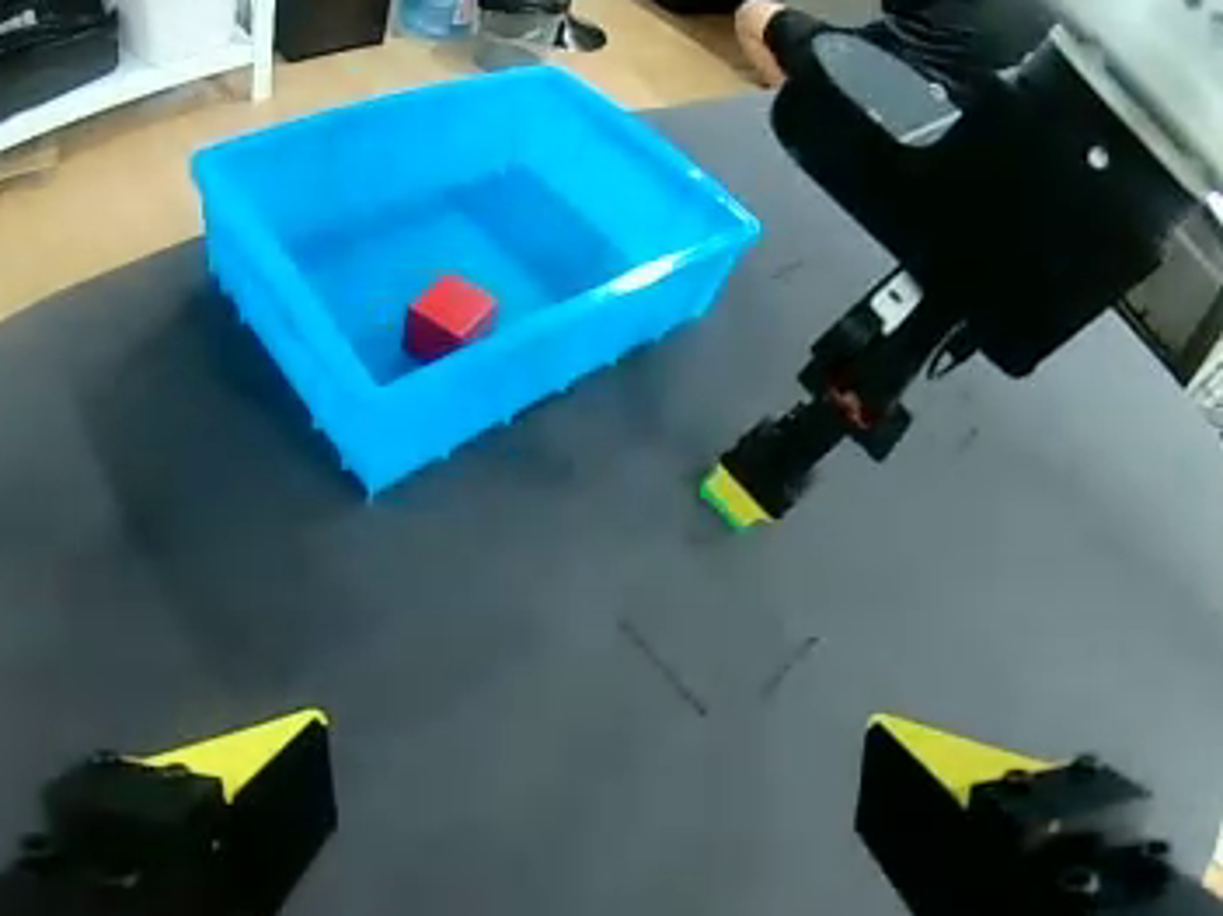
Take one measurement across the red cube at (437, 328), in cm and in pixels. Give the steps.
Actual span ≈ 4.1 cm
Endpoints: (411, 355), (475, 291)
Span in the image = √((475 − 411)² + (355 − 291)²) = 91 px
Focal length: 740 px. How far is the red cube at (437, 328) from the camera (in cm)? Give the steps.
Depth = focal length × actual span ÷ span in the image = 740 × 4.1 ÷ 91 = 33.3 cm
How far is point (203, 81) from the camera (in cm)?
154.6
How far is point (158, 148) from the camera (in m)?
1.373
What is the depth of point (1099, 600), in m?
0.382
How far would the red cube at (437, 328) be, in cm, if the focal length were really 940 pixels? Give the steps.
Depth = focal length × actual span ÷ span in the image = 940 × 4.1 ÷ 91 = 42.4 cm
